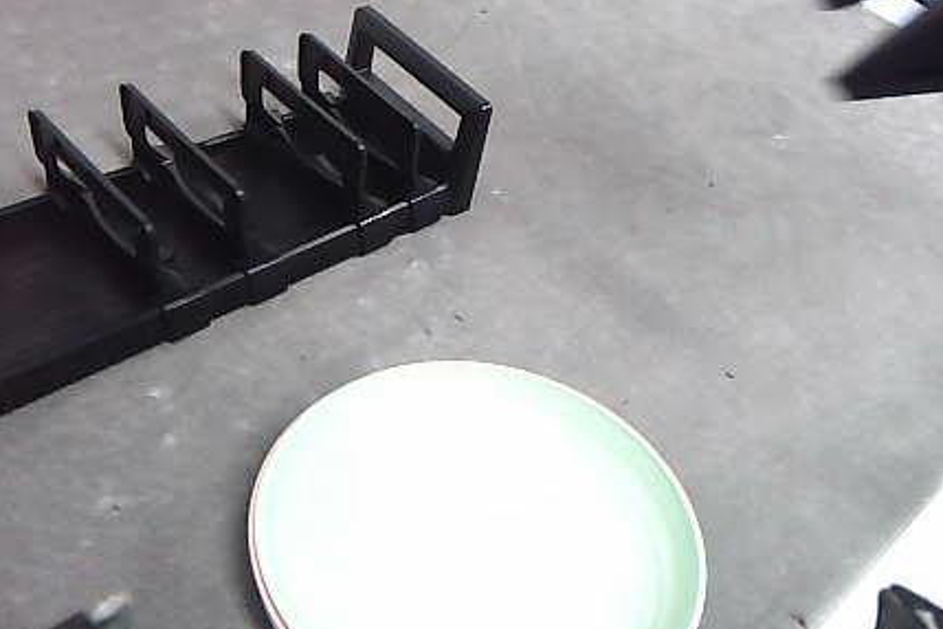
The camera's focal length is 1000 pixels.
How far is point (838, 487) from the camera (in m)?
0.565
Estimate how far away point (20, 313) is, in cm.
51.1
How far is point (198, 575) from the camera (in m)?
0.446
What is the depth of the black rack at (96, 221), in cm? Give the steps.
Real size ~ 12.3 cm
Edge pixels: (49, 119), (153, 345)
Size in the image = sqrt((153 - 49)**2 + (345 - 119)**2) = 249 px
Distance = focal length * real size / size in the image = 1000 * 12.3 / 249 = 49.4 cm
